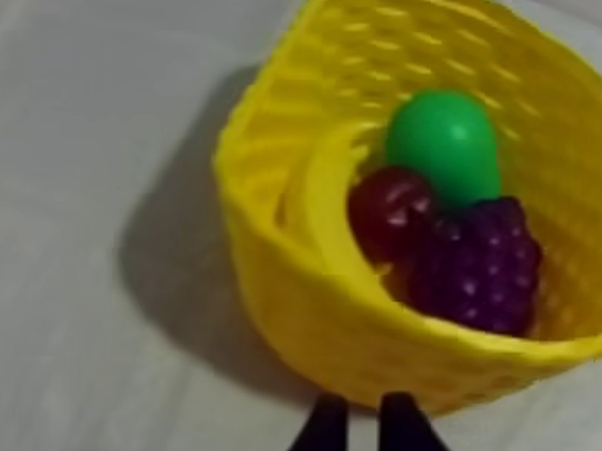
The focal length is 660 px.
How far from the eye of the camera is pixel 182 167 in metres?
0.366

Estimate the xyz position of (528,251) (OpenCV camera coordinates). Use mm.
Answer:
(113, 13, 315)

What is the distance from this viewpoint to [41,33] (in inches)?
16.95

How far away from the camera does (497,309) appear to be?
290 mm

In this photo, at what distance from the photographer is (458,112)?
365mm

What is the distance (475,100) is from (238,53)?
6.43 inches

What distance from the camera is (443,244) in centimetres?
32.4

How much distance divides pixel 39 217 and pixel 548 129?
0.969ft

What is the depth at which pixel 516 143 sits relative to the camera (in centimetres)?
38.9

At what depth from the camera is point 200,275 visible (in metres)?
0.322

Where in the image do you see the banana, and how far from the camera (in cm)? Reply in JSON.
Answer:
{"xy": [321, 202], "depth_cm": 35.4}

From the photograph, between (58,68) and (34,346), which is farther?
(58,68)

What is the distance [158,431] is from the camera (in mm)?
269

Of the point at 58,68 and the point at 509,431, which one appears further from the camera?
the point at 58,68

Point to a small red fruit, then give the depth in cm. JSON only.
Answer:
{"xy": [392, 211], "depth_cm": 34.2}

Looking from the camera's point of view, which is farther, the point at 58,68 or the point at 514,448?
the point at 58,68

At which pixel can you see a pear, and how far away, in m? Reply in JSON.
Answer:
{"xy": [446, 143], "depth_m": 0.359}

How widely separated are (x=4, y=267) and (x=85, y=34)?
7.74 inches

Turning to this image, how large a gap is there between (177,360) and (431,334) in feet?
0.420

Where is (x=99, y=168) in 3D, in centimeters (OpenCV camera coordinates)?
(-11.4, -3.2, 35.8)
